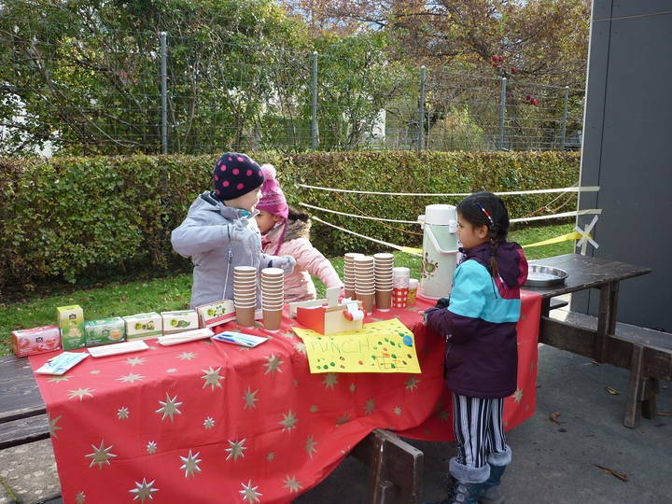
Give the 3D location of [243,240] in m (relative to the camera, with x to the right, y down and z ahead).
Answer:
(-0.41, -0.05, 2.60)

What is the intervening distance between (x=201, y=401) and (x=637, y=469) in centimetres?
252

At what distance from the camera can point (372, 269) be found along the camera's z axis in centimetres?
287

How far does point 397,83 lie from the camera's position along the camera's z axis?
10391 millimetres

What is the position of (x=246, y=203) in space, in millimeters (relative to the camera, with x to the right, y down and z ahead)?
(-424, -229, 2791)

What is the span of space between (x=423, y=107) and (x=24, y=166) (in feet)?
21.9

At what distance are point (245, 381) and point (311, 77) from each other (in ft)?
24.6

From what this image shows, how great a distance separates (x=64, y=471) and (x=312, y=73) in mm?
7924

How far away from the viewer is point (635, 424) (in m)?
3.74

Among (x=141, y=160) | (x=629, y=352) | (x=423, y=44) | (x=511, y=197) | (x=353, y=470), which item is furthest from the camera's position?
(x=423, y=44)

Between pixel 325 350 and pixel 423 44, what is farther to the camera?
pixel 423 44

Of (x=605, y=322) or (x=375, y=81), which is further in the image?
(x=375, y=81)

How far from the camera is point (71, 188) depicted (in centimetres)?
612

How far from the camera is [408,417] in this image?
9.29 feet

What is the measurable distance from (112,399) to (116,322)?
0.49 meters

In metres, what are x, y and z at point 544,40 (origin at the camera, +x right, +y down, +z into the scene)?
(5.83, -5.91, 16.39)

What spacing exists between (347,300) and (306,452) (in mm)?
690

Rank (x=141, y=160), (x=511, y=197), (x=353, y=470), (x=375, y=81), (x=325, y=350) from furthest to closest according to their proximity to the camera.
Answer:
(x=511, y=197) > (x=375, y=81) > (x=141, y=160) > (x=353, y=470) > (x=325, y=350)

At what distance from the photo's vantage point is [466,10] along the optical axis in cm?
1634

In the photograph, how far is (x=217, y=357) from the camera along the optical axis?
2217mm

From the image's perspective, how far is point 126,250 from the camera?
21.8 ft

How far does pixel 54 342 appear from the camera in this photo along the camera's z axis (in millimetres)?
2252
